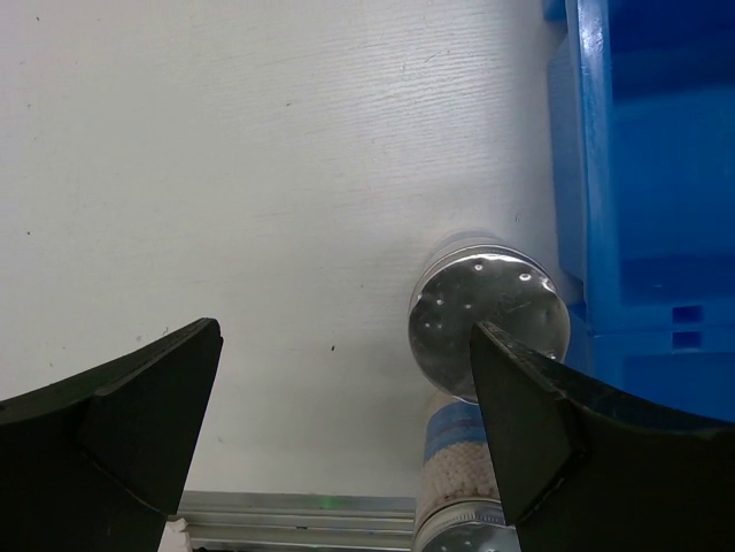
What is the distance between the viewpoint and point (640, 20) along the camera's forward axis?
0.218 meters

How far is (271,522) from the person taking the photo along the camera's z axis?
14.70 inches

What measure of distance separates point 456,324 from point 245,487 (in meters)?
0.287

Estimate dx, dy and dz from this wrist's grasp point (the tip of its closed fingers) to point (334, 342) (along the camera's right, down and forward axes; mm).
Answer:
(-12, 28, 182)

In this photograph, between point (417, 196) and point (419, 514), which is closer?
point (419, 514)

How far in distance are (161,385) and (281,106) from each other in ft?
0.818

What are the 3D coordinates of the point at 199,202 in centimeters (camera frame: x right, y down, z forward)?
(-11.8, -5.7, 33.4)

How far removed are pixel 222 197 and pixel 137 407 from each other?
0.833 ft

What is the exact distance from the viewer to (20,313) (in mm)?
382

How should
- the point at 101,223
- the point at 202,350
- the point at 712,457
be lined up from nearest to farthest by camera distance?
the point at 712,457 → the point at 202,350 → the point at 101,223

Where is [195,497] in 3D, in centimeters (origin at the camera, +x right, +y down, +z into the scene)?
(-13.9, 18.5, 38.2)

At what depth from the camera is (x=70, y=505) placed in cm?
7.6

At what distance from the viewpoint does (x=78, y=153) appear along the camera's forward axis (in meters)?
0.347

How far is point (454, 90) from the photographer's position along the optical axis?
28.8 cm

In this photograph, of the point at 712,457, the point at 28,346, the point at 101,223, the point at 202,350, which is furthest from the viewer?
the point at 28,346

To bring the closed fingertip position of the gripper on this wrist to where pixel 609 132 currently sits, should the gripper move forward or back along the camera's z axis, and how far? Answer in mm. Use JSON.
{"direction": "forward", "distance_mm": 29}

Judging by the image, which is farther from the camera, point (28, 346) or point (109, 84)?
point (28, 346)

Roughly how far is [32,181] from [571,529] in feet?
1.407

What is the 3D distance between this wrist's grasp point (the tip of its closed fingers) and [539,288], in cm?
6.9

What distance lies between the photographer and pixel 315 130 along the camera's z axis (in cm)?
30.9

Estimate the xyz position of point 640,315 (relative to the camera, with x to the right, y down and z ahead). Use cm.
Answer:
(11.6, 1.5, 18.4)

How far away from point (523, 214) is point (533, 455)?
22.5cm

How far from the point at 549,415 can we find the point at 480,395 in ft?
0.172

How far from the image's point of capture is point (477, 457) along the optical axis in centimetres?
21.9

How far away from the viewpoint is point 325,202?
1.037 ft

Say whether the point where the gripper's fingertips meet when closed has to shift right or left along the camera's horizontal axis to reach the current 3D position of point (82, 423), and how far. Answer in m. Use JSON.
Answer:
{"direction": "left", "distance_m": 0.043}
